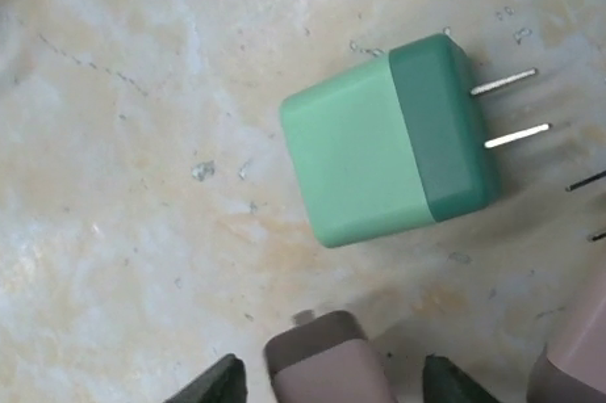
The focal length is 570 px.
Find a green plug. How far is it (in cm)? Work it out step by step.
Position in the image: (393, 164)
Opposite edges: (394, 49), (444, 220)
Size in pixels = sqrt((444 - 394)^2 + (220 - 49)^2) = 178 px
Physical size ≈ 4.0 cm
Depth = focal length * physical size / size in pixels = 570 * 4.0 / 178 = 12.8 cm
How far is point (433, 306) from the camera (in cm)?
16.3
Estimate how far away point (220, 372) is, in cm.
12.6
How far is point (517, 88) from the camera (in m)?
0.143
